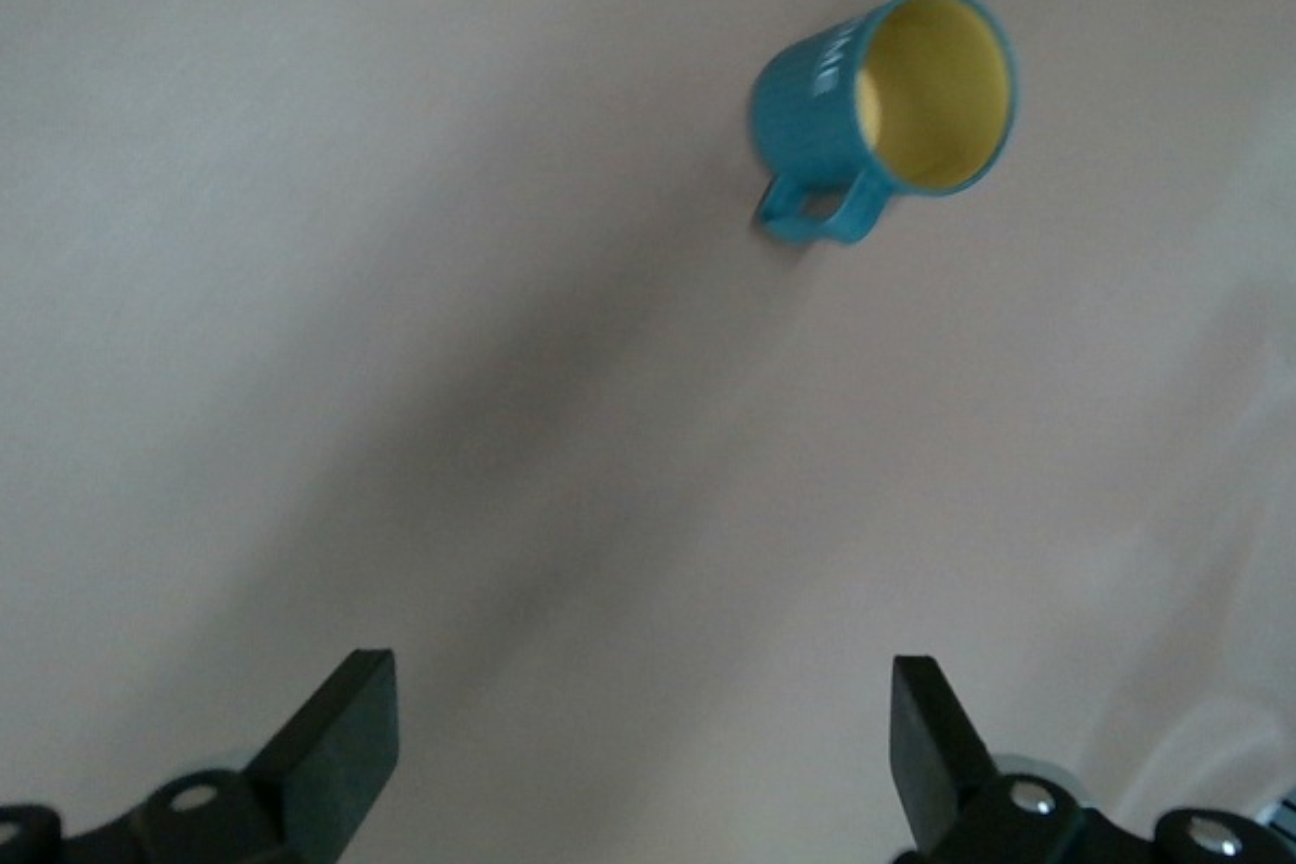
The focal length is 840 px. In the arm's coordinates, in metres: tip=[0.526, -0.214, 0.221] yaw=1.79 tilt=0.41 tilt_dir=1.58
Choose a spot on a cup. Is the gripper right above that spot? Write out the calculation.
Cup: pixel (885, 111)
Spot straight below the gripper: (477, 420)
Offset right in the image ≈ 0.191 m
Offset up in the image ≈ 0.133 m
Image right, in the arm's axes = (cos(yaw), sin(yaw)) = (cos(1.79), sin(1.79)) = (-0.217, 0.976)
Image up, in the arm's axes = (-sin(yaw), cos(yaw)) = (-0.976, -0.217)
Move = offset right · image right + offset up · image up = 0.191 · (-0.217, 0.976) + 0.133 · (-0.976, -0.217) = (-0.171, 0.158) m
Goal = tip + move = (0.526, -0.214) + (-0.171, 0.158) = (0.355, -0.056) m
Length of the move = √((-0.171)² + 0.158²) = 0.233 m
Lined up (within 0.02 m)? 0.233 ≥ 0.02, so no
